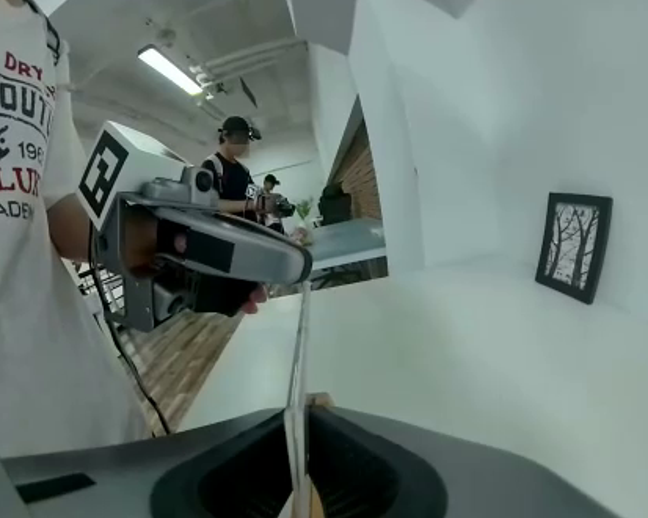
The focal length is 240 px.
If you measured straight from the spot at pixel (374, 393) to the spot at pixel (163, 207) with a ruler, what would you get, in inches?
about 9.7 in
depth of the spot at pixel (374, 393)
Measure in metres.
about 0.216 m
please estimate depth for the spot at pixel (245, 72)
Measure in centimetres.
about 241.5 cm
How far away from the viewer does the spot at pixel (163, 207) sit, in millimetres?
about 143 mm
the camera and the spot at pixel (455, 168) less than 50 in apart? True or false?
true
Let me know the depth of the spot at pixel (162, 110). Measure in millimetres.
about 3125 mm
